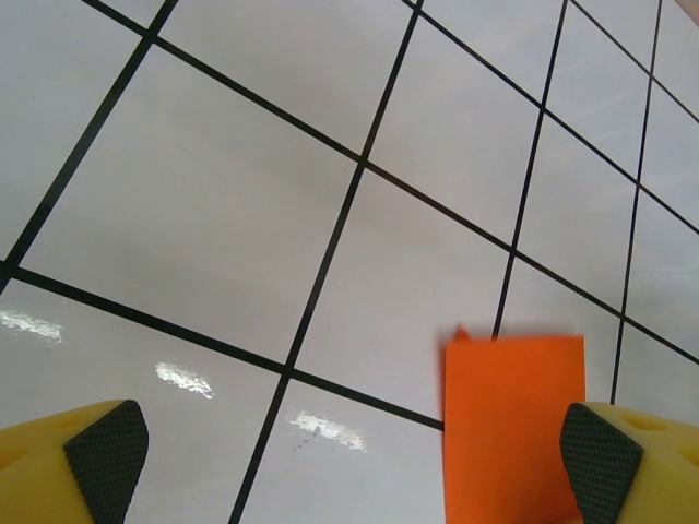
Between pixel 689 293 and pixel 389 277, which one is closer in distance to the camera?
pixel 389 277

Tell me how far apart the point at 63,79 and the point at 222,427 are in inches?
5.36

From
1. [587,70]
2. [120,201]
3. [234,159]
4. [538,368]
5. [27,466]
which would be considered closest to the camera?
[27,466]

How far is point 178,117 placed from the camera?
166 mm

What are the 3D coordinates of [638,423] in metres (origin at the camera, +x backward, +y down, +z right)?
(-0.078, 0.029, 0.053)

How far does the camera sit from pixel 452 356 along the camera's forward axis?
20.7 cm

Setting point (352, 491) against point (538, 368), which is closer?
point (352, 491)

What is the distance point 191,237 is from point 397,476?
5.17 inches

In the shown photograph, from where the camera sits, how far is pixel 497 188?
0.782 feet

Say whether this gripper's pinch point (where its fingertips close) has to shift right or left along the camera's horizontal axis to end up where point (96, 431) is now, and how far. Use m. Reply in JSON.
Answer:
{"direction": "left", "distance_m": 0.047}

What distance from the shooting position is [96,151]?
5.98 inches

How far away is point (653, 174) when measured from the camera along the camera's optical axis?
314mm

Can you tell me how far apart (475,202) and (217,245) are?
136 millimetres

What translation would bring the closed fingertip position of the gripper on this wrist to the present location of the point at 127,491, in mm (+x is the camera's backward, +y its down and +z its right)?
(5, 13, -47)

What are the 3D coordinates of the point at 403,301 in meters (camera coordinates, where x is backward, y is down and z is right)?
(-0.200, 0.017, 0.026)

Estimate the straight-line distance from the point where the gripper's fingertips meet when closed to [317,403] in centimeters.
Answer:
8.5

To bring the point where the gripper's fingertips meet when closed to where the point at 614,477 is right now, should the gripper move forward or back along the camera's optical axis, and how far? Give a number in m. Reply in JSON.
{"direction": "back", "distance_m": 0.017}

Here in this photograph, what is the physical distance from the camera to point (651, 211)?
0.30 m

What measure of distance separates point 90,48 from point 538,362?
9.76 inches

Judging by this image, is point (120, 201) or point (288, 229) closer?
point (120, 201)

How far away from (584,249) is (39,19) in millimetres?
289

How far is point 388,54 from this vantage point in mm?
218

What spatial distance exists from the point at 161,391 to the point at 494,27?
265mm

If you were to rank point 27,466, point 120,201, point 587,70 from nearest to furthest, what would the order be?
1. point 27,466
2. point 120,201
3. point 587,70

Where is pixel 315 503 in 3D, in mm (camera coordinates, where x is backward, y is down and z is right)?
(-168, 93, -13)

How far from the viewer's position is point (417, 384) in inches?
7.74

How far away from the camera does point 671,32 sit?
357 millimetres
